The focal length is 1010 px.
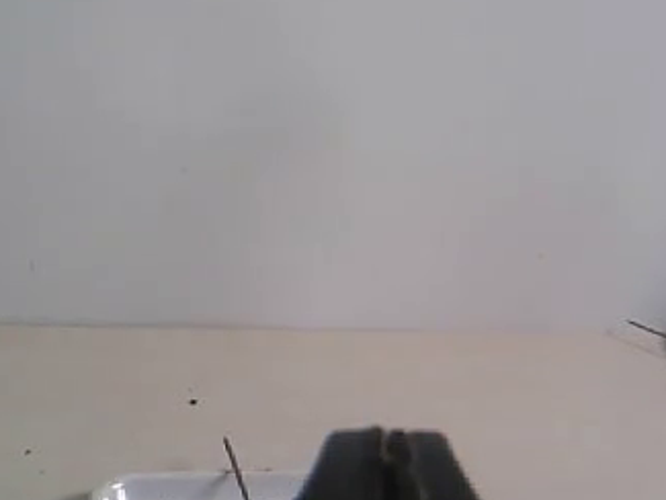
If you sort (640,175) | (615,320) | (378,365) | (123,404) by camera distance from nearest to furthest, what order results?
(123,404) → (378,365) → (640,175) → (615,320)

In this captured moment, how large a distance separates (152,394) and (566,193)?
413 millimetres

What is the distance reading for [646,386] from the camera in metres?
0.890

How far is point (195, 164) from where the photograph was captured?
28.23 inches

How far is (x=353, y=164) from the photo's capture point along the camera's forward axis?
0.773 m

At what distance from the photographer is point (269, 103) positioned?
0.721 m

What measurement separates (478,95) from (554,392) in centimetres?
25.1

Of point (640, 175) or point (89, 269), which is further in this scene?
point (640, 175)

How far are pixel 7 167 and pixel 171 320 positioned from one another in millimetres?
169

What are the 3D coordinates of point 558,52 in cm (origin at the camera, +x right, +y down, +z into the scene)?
(18.3, -16.1, 81.1)

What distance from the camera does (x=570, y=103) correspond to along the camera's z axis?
2.749 feet

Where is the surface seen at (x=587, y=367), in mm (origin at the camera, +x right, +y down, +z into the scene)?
(228, 106, 898)

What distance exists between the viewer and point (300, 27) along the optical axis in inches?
27.87

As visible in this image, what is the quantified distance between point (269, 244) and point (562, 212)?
27.9 cm

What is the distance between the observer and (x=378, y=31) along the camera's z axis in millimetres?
735

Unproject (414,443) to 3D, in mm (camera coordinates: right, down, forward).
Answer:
(9, 21, 111)

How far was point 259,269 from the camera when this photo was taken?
0.775 meters

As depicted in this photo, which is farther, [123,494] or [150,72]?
[150,72]

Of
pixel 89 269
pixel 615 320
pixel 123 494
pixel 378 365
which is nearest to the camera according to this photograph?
pixel 123 494

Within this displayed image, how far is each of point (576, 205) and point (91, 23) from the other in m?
0.455

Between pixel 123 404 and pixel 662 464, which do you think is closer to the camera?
pixel 123 404

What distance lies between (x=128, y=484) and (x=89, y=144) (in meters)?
0.242

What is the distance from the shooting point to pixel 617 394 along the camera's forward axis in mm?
853
